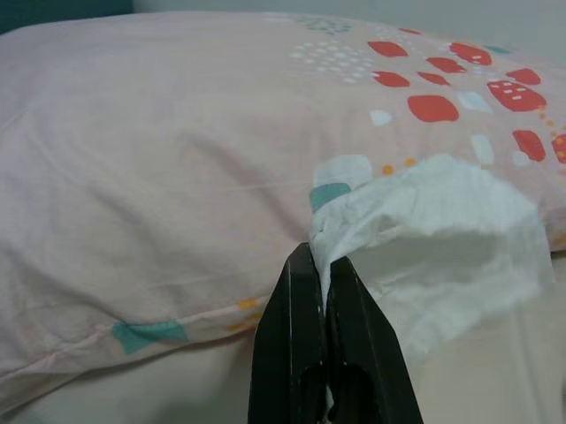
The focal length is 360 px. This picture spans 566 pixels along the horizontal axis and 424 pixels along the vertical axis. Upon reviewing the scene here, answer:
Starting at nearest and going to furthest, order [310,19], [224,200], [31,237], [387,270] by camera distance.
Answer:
[387,270] → [31,237] → [224,200] → [310,19]

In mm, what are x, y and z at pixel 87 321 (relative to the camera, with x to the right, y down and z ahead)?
(-90, 52, 165)

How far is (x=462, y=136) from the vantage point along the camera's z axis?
0.734 ft

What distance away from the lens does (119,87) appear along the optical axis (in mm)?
197

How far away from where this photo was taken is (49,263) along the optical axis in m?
0.153

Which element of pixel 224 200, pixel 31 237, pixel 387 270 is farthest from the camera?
pixel 224 200

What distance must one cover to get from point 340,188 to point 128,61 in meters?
0.151

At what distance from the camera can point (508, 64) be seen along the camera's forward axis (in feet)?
0.986

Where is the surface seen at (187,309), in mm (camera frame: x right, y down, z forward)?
(-49, 51, 181)

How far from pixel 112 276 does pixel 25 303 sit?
0.035 m

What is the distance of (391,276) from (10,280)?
15.2cm

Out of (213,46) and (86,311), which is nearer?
(86,311)

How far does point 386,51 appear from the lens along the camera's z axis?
0.910 feet

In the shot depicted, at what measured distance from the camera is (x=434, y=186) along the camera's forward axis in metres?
0.116

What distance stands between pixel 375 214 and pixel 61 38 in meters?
0.267

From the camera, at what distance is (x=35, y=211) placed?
6.05 inches

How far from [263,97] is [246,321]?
0.128m

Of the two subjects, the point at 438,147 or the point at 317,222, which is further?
the point at 438,147

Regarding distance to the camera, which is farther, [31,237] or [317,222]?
[31,237]

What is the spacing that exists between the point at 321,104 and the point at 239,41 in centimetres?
9.5

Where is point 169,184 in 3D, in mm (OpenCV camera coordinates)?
(-56, -12, 175)

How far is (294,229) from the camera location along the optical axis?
19.8 centimetres

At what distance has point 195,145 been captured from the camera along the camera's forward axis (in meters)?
0.184
